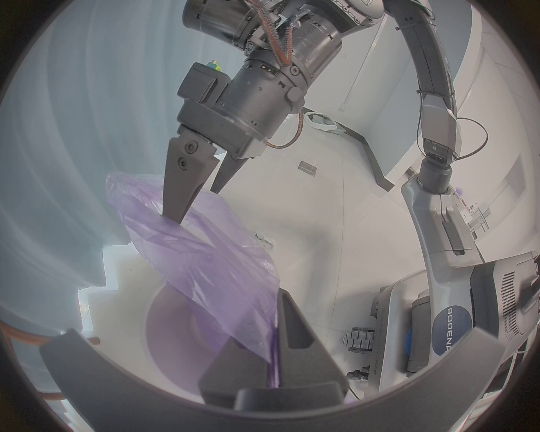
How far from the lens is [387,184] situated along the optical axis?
1.014 meters

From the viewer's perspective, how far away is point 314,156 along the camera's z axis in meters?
1.015

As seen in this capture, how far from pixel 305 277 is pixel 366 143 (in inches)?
75.54

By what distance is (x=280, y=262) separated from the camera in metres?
0.510

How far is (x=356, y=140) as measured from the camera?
164.2cm

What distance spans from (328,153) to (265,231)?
95.5 centimetres

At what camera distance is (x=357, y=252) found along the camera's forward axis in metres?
0.603

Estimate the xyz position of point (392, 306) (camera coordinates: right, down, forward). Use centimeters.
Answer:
(32.3, 23.8, 27.2)

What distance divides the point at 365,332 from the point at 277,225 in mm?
488

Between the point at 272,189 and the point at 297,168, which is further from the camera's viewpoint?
the point at 297,168

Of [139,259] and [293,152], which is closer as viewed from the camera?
[139,259]

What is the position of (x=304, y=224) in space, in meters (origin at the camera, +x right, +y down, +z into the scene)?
(0.152, 0.037, 0.629)

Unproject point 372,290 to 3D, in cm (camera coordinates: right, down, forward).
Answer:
(44.5, 32.4, 50.3)

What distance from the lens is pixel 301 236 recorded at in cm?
59.1

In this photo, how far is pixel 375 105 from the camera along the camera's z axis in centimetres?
129.2

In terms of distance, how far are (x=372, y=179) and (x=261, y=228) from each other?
3.622 feet

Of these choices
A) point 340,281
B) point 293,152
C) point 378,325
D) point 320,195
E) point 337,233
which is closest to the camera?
point 378,325

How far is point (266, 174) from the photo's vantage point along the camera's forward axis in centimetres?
77.2

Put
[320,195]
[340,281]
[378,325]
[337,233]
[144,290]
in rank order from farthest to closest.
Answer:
[320,195]
[337,233]
[340,281]
[144,290]
[378,325]

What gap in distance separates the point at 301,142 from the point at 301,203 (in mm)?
686

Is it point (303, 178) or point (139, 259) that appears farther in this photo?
point (303, 178)

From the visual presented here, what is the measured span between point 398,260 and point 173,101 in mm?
1244

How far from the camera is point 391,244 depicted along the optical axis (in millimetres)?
689
